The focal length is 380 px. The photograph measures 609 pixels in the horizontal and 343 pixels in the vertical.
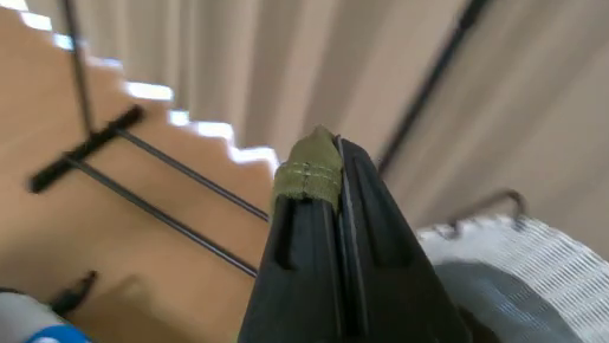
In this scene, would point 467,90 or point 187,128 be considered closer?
point 467,90

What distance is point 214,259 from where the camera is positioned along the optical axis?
925mm

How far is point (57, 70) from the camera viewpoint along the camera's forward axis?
1160 mm

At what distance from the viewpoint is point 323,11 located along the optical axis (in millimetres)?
816

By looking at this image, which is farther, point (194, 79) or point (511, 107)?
point (194, 79)

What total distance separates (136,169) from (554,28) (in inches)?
38.53

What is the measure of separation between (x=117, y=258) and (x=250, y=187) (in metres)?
0.37

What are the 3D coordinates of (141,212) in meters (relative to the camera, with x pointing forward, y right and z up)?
(0.956, -0.401, -0.101)

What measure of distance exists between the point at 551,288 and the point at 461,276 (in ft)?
0.49

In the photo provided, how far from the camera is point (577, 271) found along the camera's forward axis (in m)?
0.66

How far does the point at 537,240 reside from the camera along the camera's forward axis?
25.08 inches

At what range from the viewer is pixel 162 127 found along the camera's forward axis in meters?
1.13

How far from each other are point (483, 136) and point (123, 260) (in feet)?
2.82

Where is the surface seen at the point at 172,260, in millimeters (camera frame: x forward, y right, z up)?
(901, -306, -208)

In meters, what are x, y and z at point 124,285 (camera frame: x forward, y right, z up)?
(0.846, -0.392, -0.250)

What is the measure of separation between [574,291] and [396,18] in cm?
58.8

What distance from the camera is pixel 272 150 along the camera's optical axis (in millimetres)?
1159

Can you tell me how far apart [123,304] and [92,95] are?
2.130ft

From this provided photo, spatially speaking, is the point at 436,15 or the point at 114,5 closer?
the point at 436,15

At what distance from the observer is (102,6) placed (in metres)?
1.07

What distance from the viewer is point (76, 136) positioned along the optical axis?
104.1 centimetres
